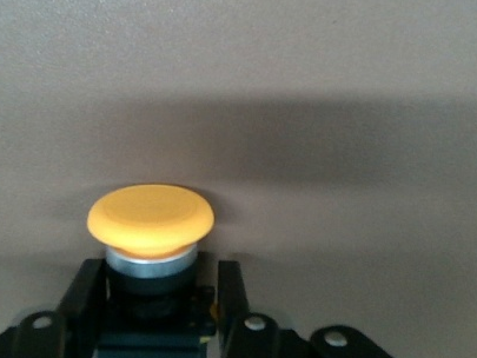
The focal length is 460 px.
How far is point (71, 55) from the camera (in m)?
0.15
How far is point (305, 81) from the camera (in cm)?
15.2
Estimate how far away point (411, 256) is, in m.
0.16
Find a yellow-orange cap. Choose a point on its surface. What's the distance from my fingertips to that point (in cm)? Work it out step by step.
Where the fingertips would meet: at (164, 287), depth ≈ 16.4 cm
Yellow-orange cap: at (146, 220), depth ≈ 13.4 cm
Forward = object depth - fingertip depth = 13.4 - 16.4 = -3.0 cm
Right of the fingertips ≈ -0.3 cm
Down from the fingertips ≈ -3.1 cm
Straight-line distance = √(forward² + right² + down²) = √((-3.0)² + (-0.3)² + (-3.1)²) = 4.3 cm
